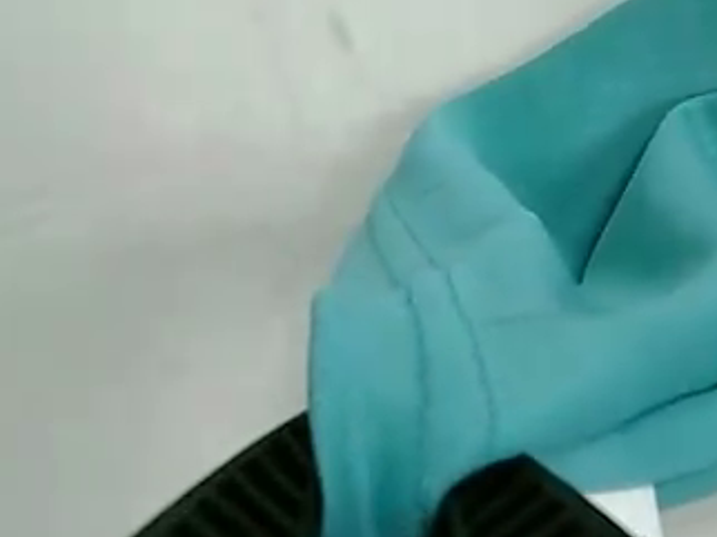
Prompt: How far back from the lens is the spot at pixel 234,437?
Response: The depth is 0.265 m.

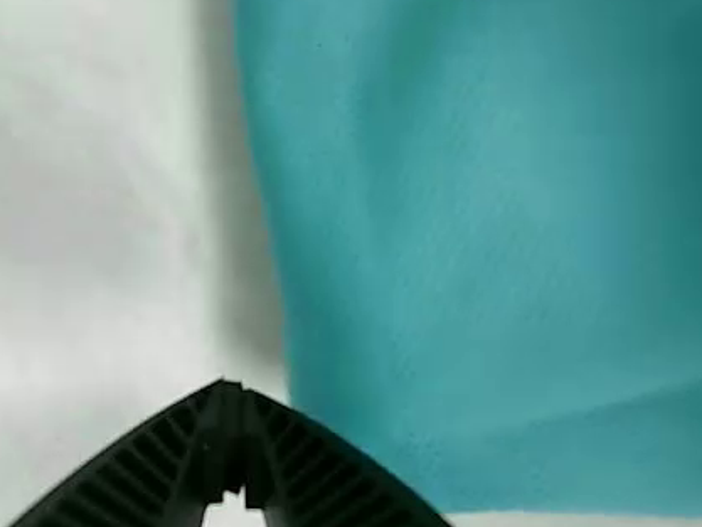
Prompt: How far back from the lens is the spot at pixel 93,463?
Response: The depth is 0.102 m.

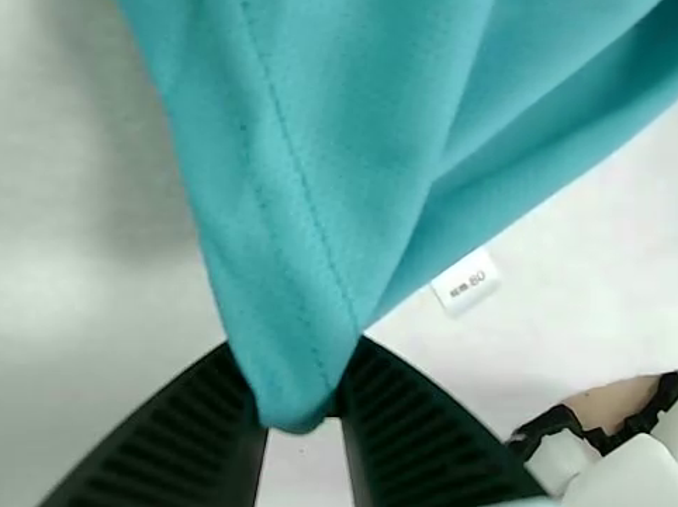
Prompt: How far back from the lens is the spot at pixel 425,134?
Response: The depth is 0.108 m.

